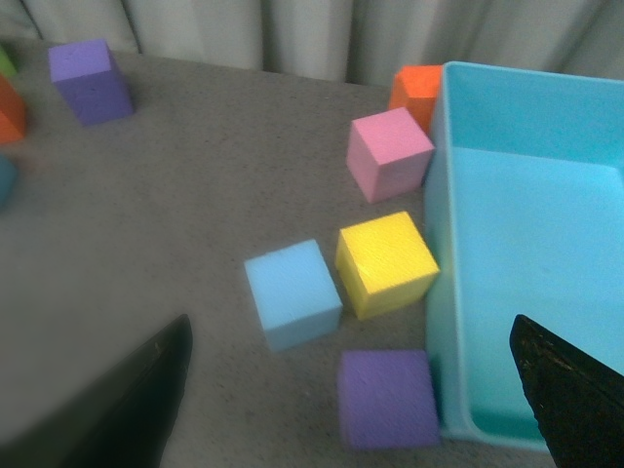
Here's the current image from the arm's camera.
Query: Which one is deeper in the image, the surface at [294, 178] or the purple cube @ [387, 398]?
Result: Probably the surface at [294, 178].
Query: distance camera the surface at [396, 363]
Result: About 0.259 metres from the camera.
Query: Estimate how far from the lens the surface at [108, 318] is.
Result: That's 0.331 metres.
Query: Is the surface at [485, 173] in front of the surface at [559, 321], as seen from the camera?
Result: nope
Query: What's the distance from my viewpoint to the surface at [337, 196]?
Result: Approximately 0.403 metres.
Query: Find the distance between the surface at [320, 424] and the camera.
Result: About 0.294 metres from the camera.
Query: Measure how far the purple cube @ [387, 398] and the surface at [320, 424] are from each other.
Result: Somewhere around 0.073 metres.
